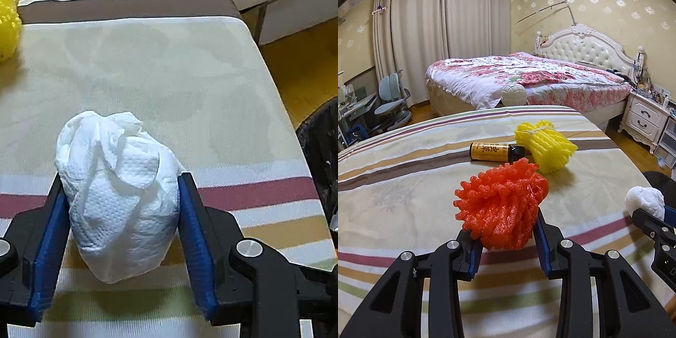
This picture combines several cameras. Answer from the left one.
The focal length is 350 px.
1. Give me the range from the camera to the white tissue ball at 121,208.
about 10.4 cm
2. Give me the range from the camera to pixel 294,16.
about 110.0 cm
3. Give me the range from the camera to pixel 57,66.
about 18.2 cm
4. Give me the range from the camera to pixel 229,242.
about 9.0 cm
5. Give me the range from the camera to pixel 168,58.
about 18.9 cm
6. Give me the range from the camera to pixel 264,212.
about 14.5 cm
